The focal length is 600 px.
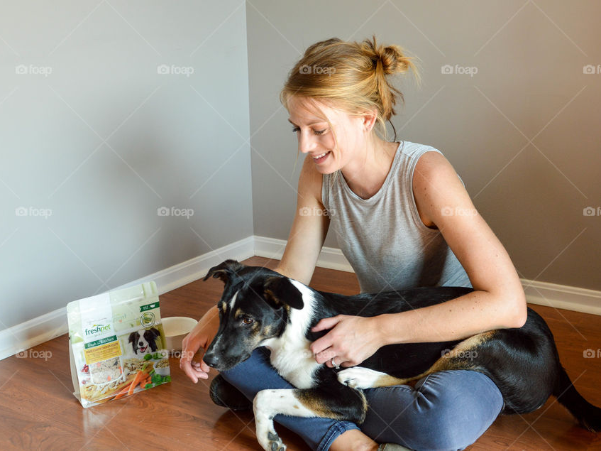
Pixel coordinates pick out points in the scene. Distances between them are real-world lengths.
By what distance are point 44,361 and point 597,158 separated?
2296 mm

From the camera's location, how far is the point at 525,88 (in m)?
2.51

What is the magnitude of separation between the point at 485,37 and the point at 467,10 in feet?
0.47

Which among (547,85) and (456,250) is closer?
(456,250)

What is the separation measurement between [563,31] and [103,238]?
6.81ft

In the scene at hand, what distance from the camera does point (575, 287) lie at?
2.61m

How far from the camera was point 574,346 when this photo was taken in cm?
224

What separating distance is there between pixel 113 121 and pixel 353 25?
47.2 inches

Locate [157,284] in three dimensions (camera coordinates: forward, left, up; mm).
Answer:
(2816, 671, -276)

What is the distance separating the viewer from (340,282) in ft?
9.67

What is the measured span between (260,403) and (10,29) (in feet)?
5.17

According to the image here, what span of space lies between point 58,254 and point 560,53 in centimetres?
217

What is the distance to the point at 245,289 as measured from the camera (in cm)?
150

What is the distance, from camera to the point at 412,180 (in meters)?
1.63

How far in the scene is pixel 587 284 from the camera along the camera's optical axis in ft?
8.46

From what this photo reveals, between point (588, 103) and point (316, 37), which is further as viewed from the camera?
point (316, 37)

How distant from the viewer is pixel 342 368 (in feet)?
4.98

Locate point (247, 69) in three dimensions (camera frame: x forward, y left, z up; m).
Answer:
(3.22, 0.29, 0.83)

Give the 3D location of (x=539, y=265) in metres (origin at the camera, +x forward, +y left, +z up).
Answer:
(2.66, -1.06, -0.18)

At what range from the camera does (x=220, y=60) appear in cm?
304

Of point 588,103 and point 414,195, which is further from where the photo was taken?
point 588,103

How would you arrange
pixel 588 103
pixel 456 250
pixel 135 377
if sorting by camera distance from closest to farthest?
pixel 456 250 → pixel 135 377 → pixel 588 103

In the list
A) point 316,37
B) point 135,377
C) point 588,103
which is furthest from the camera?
point 316,37
